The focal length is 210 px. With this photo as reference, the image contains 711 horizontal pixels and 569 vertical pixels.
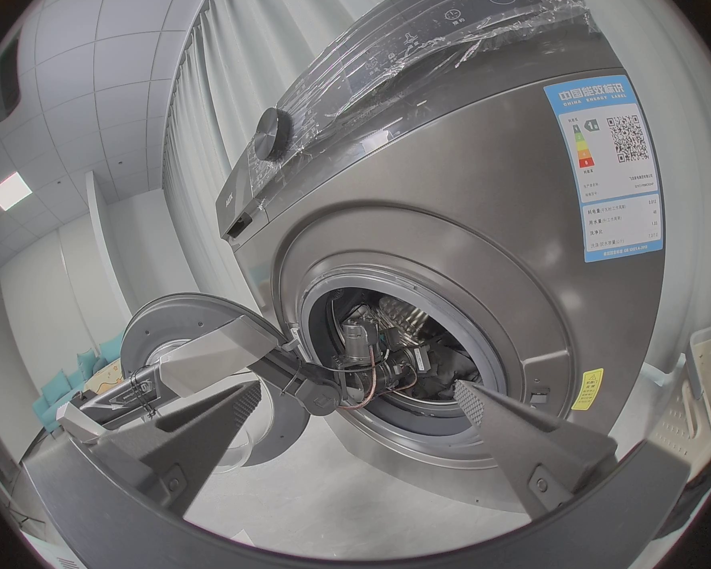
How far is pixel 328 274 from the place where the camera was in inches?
9.94

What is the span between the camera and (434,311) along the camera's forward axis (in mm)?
179

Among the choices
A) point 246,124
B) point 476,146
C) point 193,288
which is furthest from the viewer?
point 193,288

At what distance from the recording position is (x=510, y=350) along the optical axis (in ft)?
0.517

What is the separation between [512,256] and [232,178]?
0.393 meters

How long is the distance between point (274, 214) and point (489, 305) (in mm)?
261

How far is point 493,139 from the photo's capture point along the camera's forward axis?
0.096m

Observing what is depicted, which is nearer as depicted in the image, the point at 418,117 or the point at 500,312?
the point at 418,117

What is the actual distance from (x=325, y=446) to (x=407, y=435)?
51.1 cm

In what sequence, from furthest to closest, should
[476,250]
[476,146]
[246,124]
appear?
[246,124]
[476,250]
[476,146]

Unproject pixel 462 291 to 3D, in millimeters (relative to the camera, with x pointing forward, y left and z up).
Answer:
(166, -91, -6)

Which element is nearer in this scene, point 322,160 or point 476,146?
point 476,146

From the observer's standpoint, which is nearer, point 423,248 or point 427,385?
point 423,248

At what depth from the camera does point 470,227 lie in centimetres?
13.3

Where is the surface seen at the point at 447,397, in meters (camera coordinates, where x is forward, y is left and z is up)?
(0.347, -0.172, -0.215)

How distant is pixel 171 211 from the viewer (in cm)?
274.3

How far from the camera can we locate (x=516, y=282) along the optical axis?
130mm

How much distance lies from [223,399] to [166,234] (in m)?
4.237

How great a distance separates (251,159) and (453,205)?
0.261 m

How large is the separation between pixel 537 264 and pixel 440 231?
0.074m

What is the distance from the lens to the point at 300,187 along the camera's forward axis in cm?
20.5

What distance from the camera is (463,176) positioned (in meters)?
0.118

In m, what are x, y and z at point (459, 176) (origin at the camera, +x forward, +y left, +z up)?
(0.120, -0.070, 0.071)
